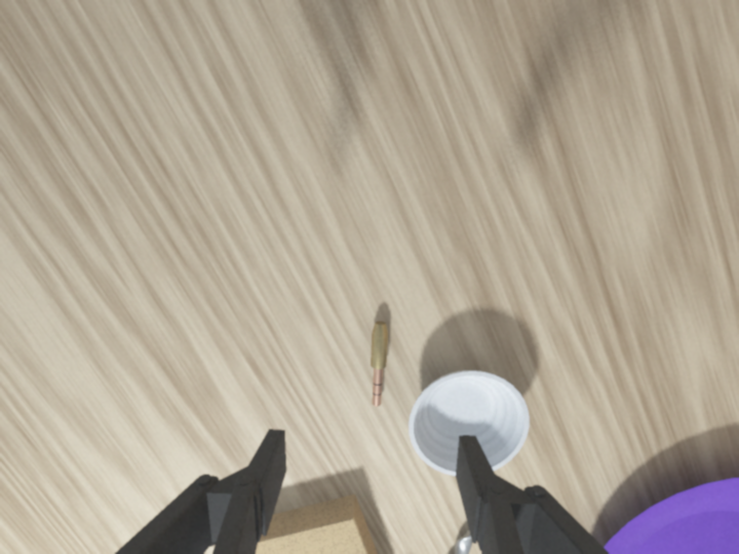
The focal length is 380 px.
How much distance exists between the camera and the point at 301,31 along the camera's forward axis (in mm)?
214

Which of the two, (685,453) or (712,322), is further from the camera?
(685,453)

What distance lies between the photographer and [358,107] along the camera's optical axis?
224mm

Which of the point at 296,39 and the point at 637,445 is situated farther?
the point at 637,445

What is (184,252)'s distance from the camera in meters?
0.245

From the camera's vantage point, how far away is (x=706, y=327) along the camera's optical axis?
25.4 centimetres

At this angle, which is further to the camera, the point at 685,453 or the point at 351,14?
the point at 685,453

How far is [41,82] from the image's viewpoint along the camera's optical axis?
0.728ft

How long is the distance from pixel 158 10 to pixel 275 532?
345mm

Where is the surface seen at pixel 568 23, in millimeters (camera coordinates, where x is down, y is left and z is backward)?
(-142, -111, -212)

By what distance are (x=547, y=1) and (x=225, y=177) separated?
210 millimetres

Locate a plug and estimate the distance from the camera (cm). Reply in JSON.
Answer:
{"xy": [379, 358], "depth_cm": 25.0}

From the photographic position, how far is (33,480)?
0.944 feet

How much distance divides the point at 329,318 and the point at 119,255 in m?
0.142

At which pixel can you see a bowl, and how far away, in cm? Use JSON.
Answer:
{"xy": [468, 414], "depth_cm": 26.7}

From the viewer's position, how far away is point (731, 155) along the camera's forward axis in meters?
0.228

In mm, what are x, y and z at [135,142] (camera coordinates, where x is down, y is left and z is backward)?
(-82, 141, -229)

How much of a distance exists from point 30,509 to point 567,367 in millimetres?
419

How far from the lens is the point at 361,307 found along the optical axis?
0.253m
